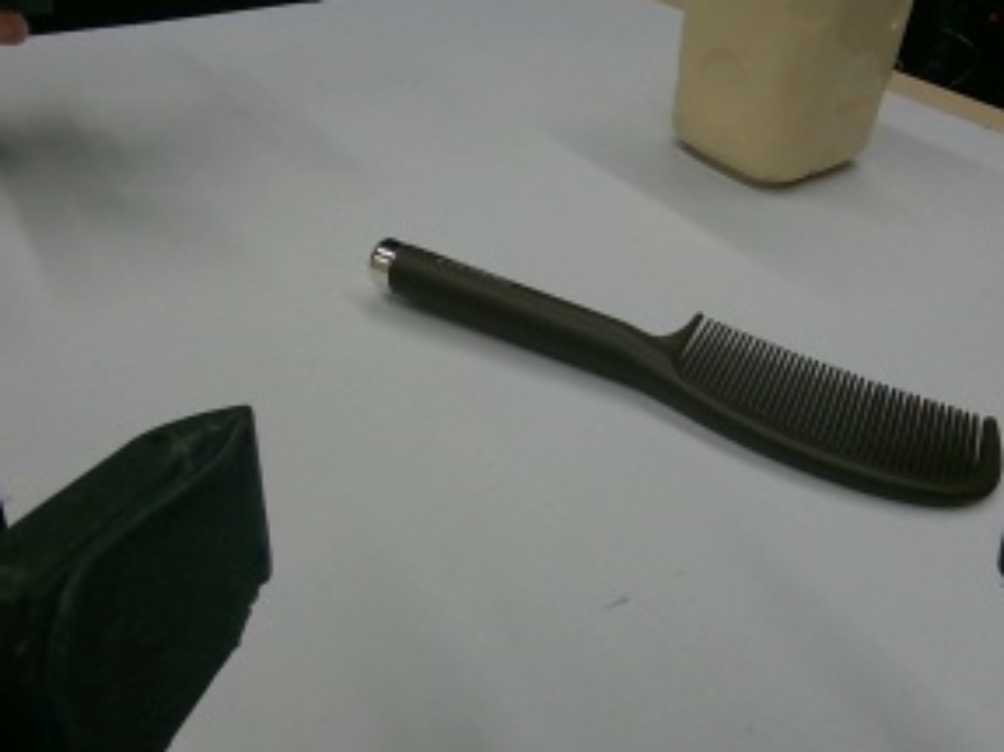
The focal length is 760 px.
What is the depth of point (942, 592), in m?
0.199
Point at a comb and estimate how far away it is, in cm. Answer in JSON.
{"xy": [900, 449], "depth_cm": 22.8}
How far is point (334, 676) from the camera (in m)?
0.175
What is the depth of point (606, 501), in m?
0.218
